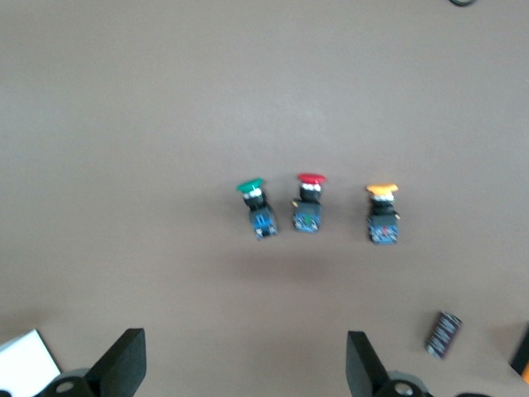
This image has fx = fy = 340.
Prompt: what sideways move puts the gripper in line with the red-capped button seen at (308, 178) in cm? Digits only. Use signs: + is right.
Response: 6.2

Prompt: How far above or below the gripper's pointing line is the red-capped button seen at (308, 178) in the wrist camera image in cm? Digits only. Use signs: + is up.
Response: 7.3

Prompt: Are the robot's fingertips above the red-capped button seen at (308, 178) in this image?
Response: no

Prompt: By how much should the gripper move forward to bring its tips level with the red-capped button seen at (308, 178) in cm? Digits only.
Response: 30.8

